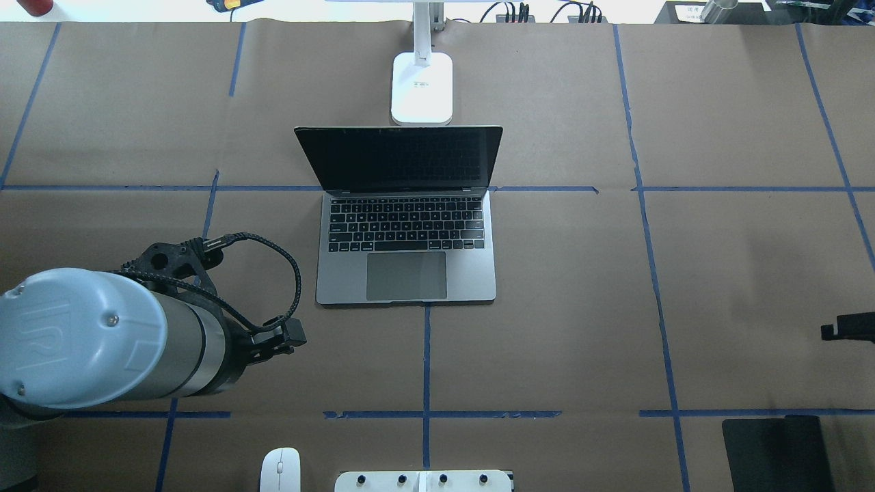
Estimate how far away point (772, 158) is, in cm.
92.8
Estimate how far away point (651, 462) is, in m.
0.73
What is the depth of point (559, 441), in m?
0.74
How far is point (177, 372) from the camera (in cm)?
32.7
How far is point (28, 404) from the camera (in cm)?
27.4
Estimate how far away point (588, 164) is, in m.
0.92
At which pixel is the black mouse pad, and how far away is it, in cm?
(791, 453), 73.8 cm
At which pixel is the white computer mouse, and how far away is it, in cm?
(281, 467), 70.7 cm
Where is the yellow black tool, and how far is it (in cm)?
(223, 6), 119.1 cm
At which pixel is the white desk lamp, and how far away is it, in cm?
(422, 79), 96.0 cm
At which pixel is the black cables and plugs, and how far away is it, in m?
(588, 14), 1.135 m
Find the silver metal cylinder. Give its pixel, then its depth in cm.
(713, 9), 107.6 cm
